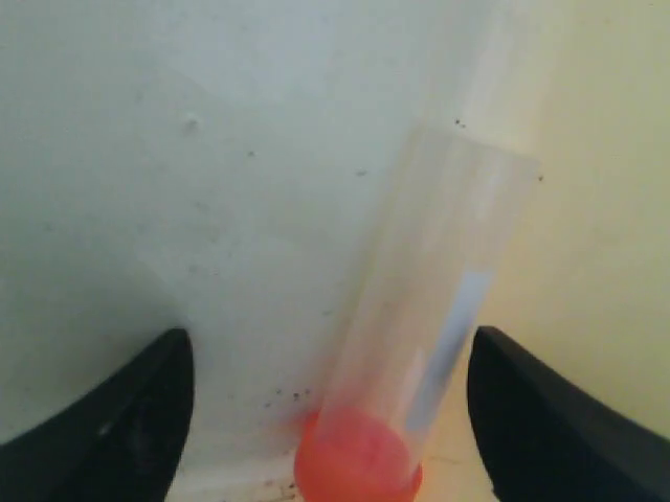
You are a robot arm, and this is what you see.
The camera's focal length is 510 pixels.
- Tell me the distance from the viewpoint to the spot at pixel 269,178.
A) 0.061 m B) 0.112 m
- B) 0.112 m
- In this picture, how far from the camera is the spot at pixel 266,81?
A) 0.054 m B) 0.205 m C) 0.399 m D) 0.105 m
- D) 0.105 m
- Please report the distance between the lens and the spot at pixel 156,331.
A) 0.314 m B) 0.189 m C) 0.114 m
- C) 0.114 m
